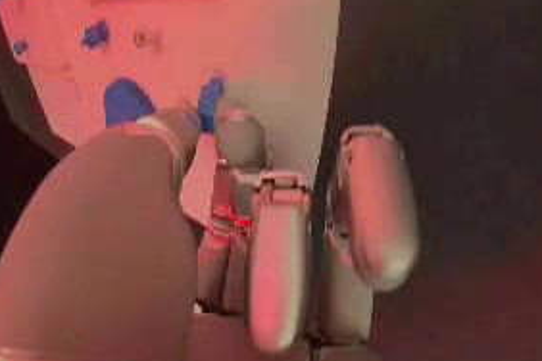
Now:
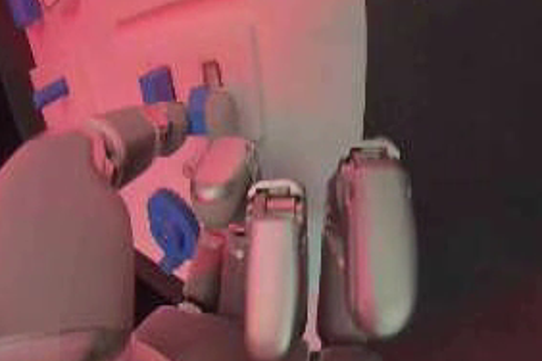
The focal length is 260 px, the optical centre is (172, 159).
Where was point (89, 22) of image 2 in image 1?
out of view
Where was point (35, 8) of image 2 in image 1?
out of view
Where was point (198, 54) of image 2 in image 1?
out of view
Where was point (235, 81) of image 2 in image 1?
out of view
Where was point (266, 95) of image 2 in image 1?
out of view
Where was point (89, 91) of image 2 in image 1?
out of view
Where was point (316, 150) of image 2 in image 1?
out of view
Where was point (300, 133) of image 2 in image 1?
out of view
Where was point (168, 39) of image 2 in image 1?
out of view
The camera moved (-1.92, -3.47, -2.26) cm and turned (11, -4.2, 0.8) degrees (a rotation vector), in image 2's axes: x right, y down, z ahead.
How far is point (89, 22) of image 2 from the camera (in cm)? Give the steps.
Same point in image 1: out of view, so can't triangulate
Estimated depth ≈ 20.1 cm
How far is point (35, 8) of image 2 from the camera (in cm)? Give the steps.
Same point in image 1: out of view, so can't triangulate
Estimated depth ≈ 24.3 cm
